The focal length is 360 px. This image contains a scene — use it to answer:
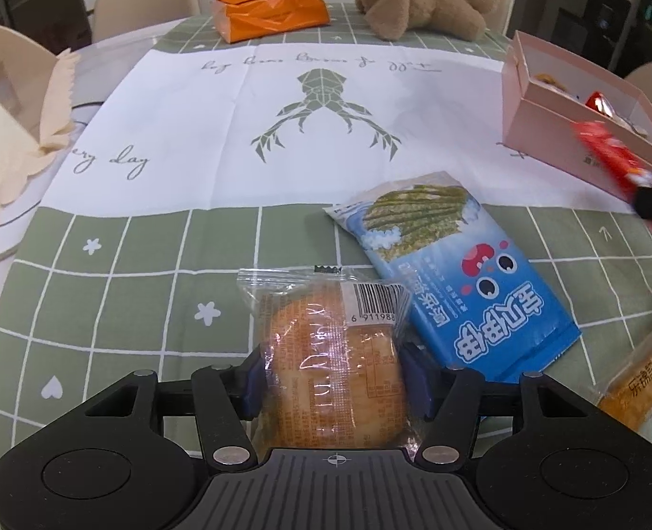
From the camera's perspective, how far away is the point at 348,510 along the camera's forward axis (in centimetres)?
4.8

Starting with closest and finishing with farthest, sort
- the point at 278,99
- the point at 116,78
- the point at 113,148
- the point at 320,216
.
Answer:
the point at 320,216 < the point at 113,148 < the point at 278,99 < the point at 116,78

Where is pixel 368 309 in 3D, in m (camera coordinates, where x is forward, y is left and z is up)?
(0.138, -0.017, -0.017)

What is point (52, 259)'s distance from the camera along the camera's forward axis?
0.616 feet

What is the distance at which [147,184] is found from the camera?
23.7 cm

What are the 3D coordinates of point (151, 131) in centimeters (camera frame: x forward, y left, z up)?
(27.6, 15.8, 11.9)

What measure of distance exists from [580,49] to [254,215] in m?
2.269

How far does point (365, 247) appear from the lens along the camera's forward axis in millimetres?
192

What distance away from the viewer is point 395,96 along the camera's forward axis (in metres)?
0.310

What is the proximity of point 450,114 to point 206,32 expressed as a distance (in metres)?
0.398

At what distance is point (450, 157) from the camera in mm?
258

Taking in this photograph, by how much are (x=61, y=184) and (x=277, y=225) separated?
0.185 meters

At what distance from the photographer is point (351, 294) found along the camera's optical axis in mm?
143

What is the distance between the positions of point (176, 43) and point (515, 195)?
475mm

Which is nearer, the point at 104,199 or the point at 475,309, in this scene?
the point at 475,309

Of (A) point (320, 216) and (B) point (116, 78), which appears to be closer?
(A) point (320, 216)

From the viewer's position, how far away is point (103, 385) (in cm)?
15.4

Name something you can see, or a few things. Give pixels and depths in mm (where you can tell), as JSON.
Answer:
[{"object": "clear-wrapped golden bread bun", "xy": [334, 361]}, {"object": "green checked tabletop", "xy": [144, 286], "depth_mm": 188}, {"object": "blue seaweed-snack packet", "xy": [458, 280], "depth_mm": 175}]
